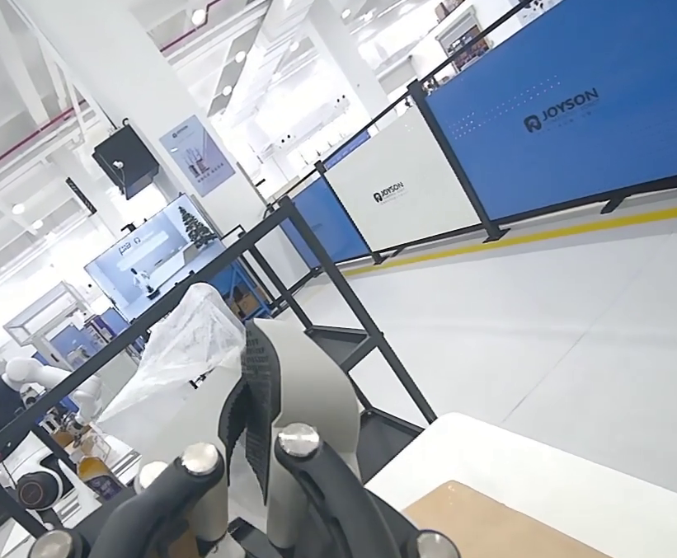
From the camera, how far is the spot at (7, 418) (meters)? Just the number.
1.244
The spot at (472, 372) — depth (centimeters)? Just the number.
181.9
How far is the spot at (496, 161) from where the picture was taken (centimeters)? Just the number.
269.7
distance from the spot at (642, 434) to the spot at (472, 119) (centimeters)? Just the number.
195.8
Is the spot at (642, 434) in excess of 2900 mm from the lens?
no
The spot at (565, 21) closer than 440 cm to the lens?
yes
